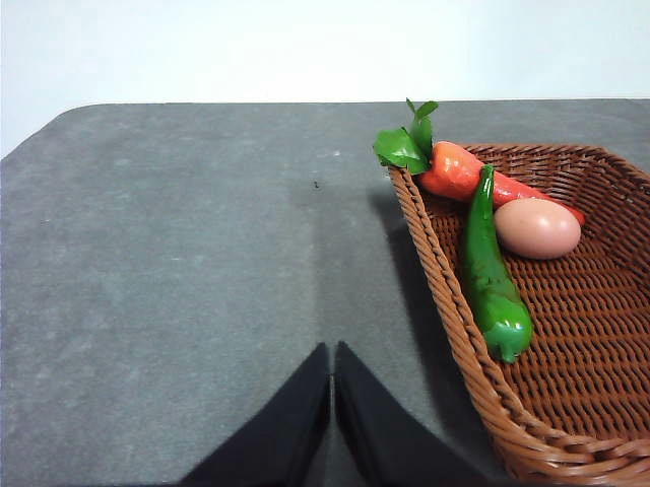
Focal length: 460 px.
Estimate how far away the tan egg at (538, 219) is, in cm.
33.9
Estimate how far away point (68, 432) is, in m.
0.24
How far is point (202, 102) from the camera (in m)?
0.70
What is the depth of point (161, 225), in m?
0.41
